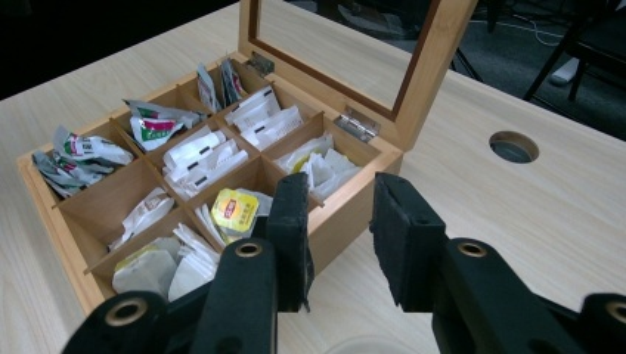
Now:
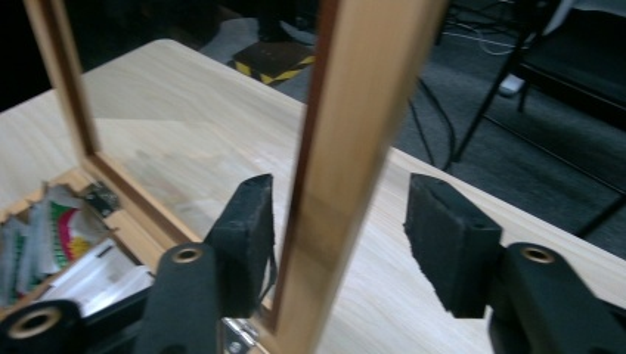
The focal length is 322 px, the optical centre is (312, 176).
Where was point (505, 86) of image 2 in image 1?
[557, 74]
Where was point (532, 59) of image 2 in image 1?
[589, 37]
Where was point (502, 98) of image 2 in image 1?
[553, 86]
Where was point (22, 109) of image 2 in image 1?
[163, 37]
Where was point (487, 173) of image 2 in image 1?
hidden
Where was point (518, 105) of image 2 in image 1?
[570, 94]
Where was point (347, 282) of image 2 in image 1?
[421, 149]
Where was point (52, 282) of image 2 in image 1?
[239, 104]
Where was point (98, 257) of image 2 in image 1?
[263, 95]
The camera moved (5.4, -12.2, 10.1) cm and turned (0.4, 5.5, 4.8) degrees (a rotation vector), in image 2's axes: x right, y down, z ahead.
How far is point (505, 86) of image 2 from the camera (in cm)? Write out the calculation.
In image 1: (557, 74)
Lens distortion: small
Corrected for the turn = (557, 74) rotated by (-0.4, -5.5, -4.8) degrees = (503, 65)
Shift in y = 65 − 86 = -21 px
Pixels from centre = 65 − 176 = -111 px
Depth = (focal length × move down − pixels from centre × move ahead) ÷ shift = (322 × (-12.2) − (-111) × 10.1) ÷ (-21) = (-3928.4 − (-1121.1)) ÷ (-21) = -2807.3 ÷ (-21) = 133.7 cm
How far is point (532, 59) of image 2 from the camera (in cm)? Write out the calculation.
In image 1: (589, 37)
Lens distortion: small
Corrected for the turn = (589, 37) rotated by (-0.4, -5.5, -4.8) degrees = (527, 30)
Shift in y = 30 − 59 = -29 px
Pixels from centre = 30 − 176 = -146 px
Depth = (focal length × move down − pixels from centre × move ahead) ÷ shift = (322 × (-12.2) − (-146) × 10.1) ÷ (-29) = (-3928.4 − (-1474.6)) ÷ (-29) = -2453.8 ÷ (-29) = 84.6 cm
